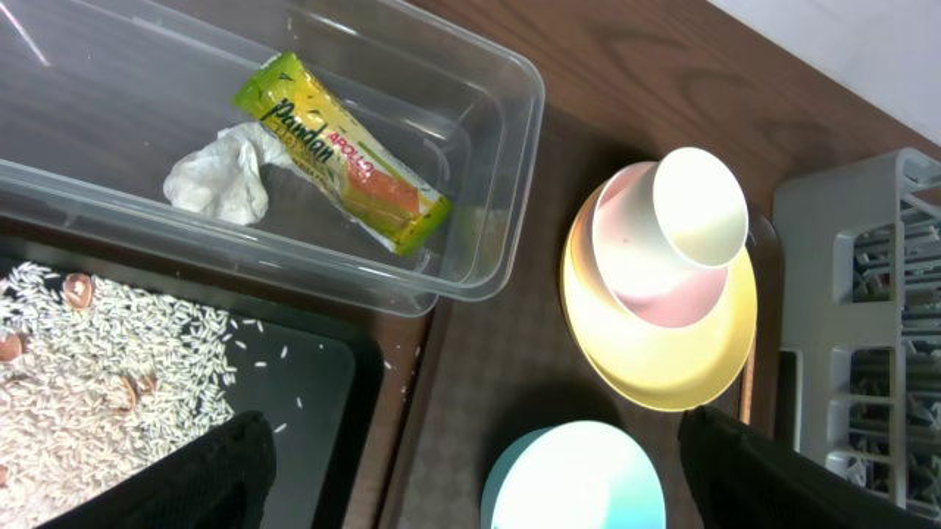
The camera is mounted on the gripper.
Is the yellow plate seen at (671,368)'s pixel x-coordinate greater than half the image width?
yes
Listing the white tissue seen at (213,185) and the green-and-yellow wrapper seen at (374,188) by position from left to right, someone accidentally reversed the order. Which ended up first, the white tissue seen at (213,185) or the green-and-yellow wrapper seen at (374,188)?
the green-and-yellow wrapper
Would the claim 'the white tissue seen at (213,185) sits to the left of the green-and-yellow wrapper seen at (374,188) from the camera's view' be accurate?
yes
